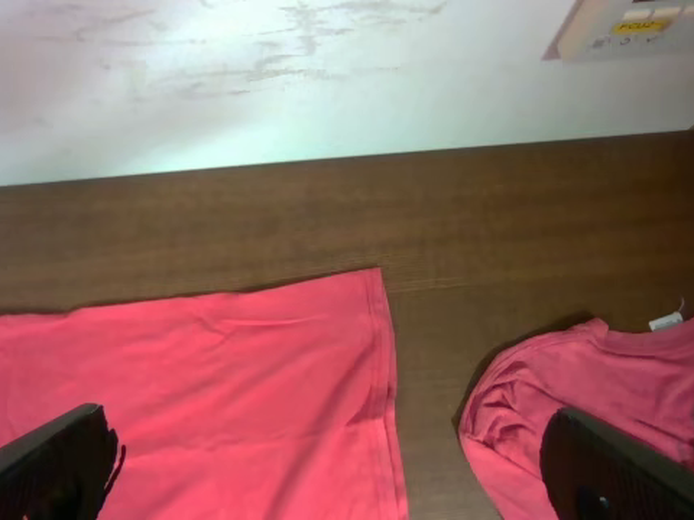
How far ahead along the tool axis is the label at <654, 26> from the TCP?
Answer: 29.9 centimetres forward.
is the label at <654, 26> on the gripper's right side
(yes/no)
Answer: yes
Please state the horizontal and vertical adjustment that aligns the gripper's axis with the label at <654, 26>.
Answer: 23.1 centimetres right / 8.4 centimetres up.
